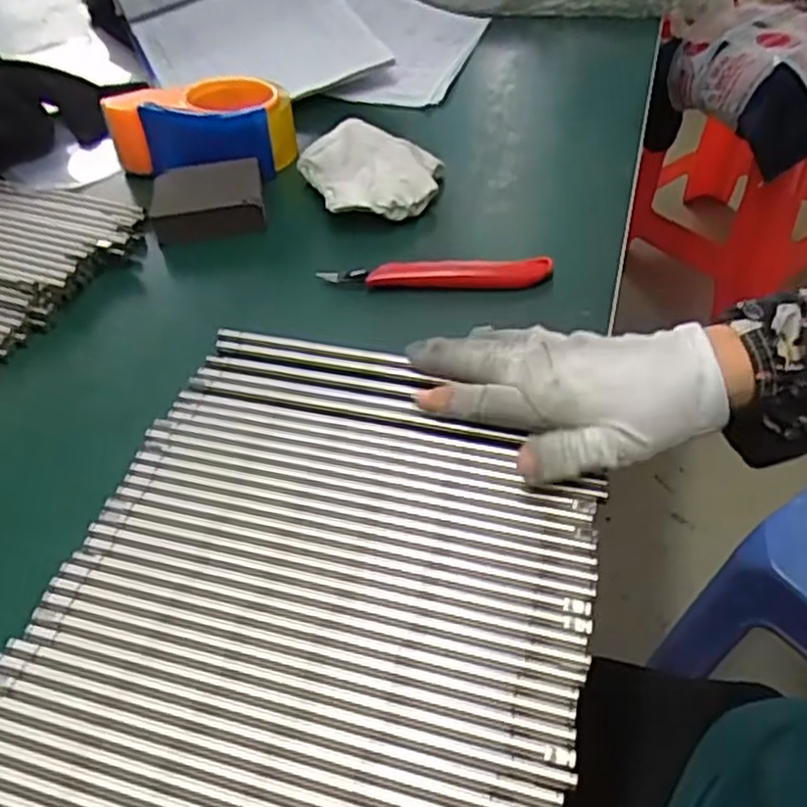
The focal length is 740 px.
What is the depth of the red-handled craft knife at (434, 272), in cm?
49.6
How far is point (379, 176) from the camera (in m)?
0.554
